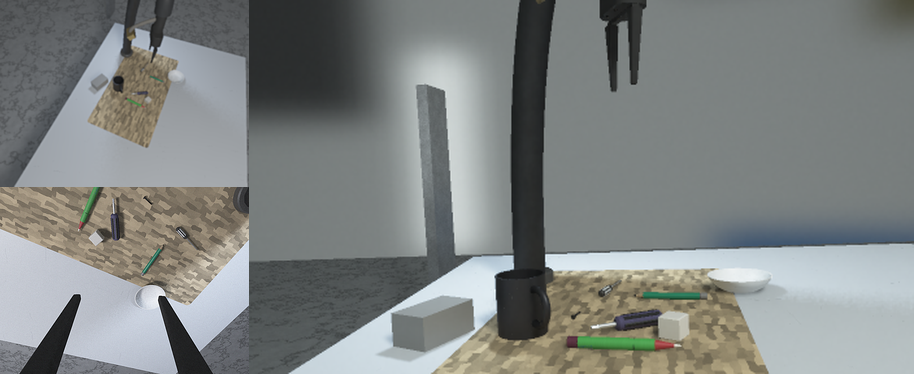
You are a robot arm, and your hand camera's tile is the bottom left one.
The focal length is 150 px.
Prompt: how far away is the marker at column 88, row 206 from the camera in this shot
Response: 0.379 m.

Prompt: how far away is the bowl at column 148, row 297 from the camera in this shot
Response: 0.542 m.

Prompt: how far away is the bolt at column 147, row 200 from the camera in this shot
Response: 0.383 m.

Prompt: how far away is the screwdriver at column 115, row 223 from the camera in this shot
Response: 0.396 m.

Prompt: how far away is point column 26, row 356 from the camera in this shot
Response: 1.842 m.

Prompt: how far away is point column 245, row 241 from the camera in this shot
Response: 0.450 m.

